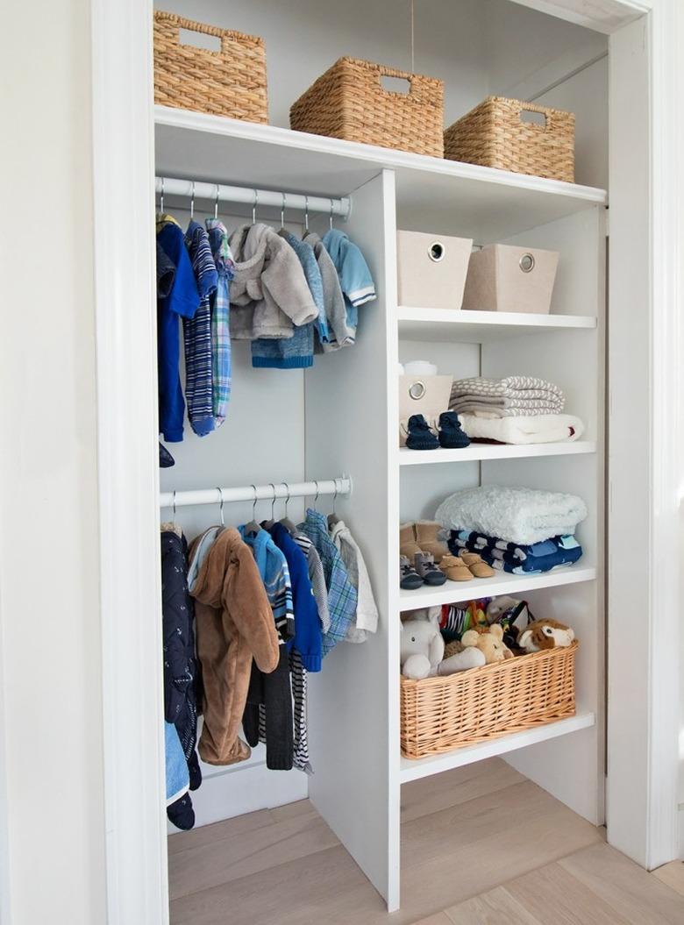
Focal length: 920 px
The longest measurement of the white fluffy folded blanket at (513,512) is around 0.38 meters.
The object referred to as the blue and white striped garment at (200,334) is roughly 0.46 meters long.
Judging from the image, the wicker storage basket at (488,702) is about 0.44 meters long.
